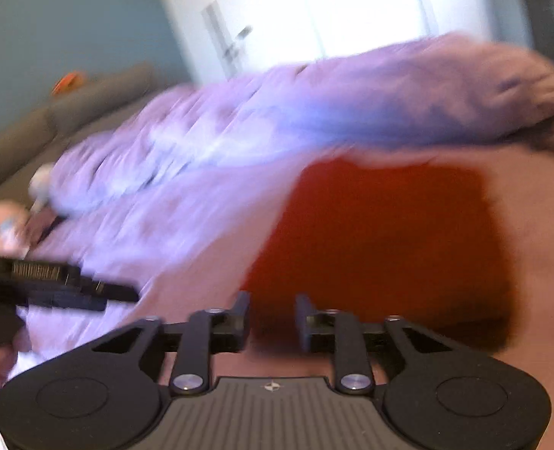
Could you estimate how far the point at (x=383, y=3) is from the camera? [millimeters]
1381 millimeters
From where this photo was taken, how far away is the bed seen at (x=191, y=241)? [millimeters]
413 millimeters
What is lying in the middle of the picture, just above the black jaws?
A reddish-orange piece of fabric
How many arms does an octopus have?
Eight
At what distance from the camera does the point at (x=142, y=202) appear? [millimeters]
658 millimeters
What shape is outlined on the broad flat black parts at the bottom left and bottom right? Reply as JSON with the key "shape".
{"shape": "circle"}
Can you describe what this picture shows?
A black gripper is held over a pinkish bed with a reddish-orange piece of fabric on it and rumpled lilac bedding behind.
